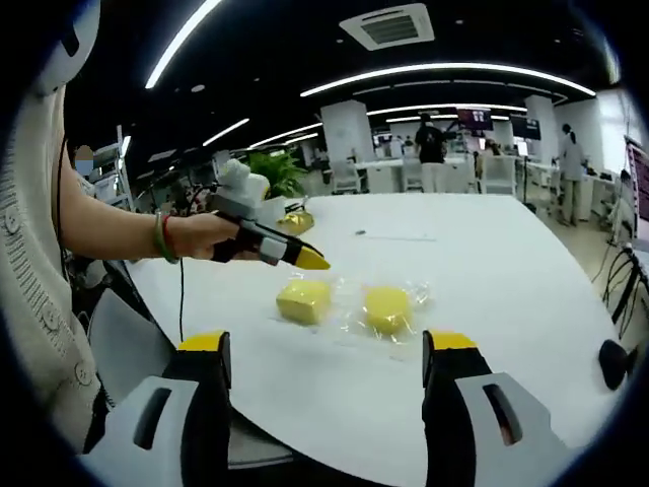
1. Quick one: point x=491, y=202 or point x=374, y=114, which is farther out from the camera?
Point x=374, y=114.
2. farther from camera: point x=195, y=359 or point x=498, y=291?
Point x=498, y=291.
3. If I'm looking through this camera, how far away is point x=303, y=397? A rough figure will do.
22 cm.
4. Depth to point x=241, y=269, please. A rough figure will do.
61 cm.
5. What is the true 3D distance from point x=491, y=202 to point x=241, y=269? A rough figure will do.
106 cm.
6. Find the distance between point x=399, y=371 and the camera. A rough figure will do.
23 cm.
